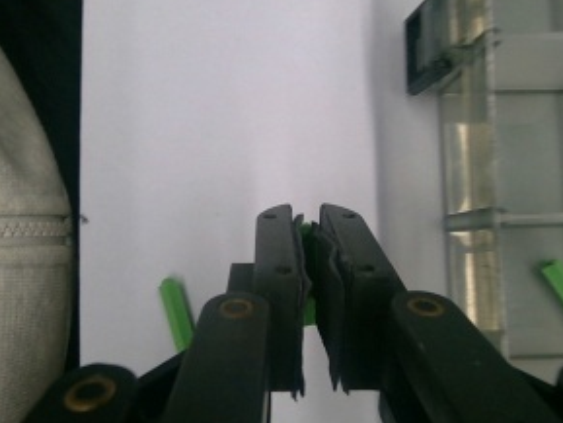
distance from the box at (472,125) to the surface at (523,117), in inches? About 2.0 inches apart.
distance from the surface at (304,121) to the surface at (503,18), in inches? About 3.3 inches apart.
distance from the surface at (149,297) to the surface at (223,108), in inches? About 2.9 inches apart.
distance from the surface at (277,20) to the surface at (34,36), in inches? About 6.3 inches apart.
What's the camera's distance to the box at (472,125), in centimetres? The box at (472,125) sits about 12.0 centimetres away.
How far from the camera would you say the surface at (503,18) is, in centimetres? Its depth is about 15.8 centimetres.
